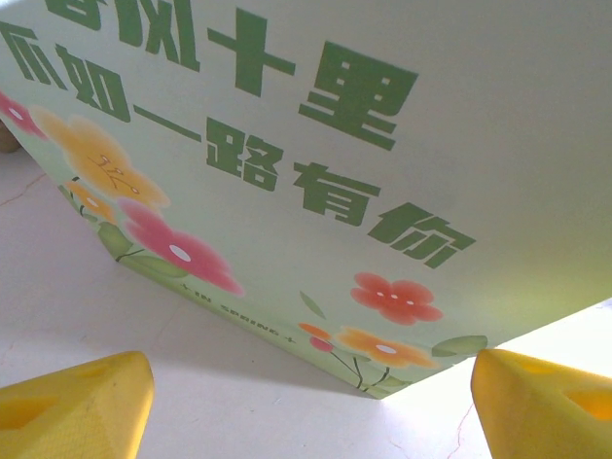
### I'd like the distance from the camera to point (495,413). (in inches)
I'd estimate 3.3 in.

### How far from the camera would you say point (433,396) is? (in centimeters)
The camera is 25.1 cm from point (433,396).

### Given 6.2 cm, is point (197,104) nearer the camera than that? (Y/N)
N.

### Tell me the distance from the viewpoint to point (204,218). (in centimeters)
13.6 cm.

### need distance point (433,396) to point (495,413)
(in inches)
About 7.3 in.

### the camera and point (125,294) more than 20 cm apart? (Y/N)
Y.

